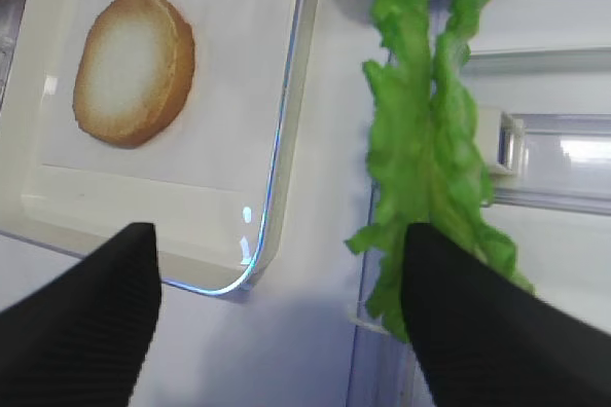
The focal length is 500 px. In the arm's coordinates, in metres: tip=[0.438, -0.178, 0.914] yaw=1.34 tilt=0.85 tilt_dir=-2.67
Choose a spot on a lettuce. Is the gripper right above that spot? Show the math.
Lettuce: at (424, 162)
Where the gripper would land: (432, 254)
Error right in the picture ≈ 0.036 m
Error up in the picture ≈ 0.018 m
Picture right, in the arm's axes = (cos(yaw), sin(yaw)) = (cos(1.34), sin(1.34)) = (0.229, 0.973)
Picture up, in the arm's axes = (-sin(yaw), cos(yaw)) = (-0.973, 0.229)
Move = error right * picture right + error up * picture up = 0.036 * (0.229, 0.973) + 0.018 * (-0.973, 0.229) = (-0.009, 0.039) m
Goal = tip + move = (0.438, -0.178) + (-0.009, 0.039) = (0.429, -0.139) m
Distance to move = sqrt((-0.009)^2 + 0.039^2) = 0.040 m
Lined up (within 0.02 m)? 0.040 >= 0.02, so no
